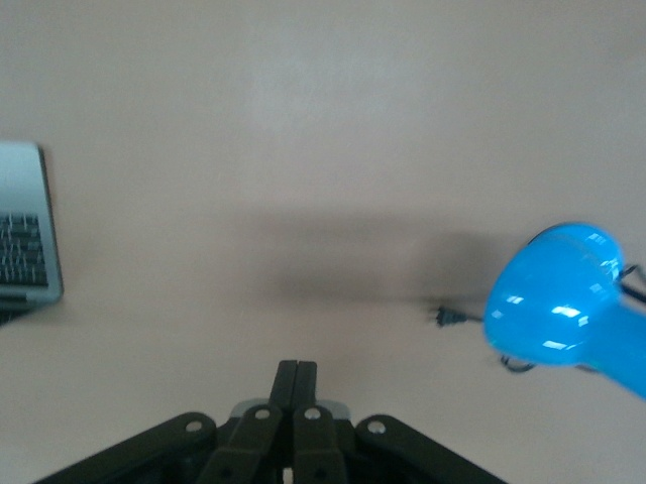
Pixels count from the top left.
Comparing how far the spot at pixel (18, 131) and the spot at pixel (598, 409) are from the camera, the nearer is the spot at pixel (18, 131).
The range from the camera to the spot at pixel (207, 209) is 20.2 inches.
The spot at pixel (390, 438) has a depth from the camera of 4.1 inches.
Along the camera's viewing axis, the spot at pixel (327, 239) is 20.5 inches out.
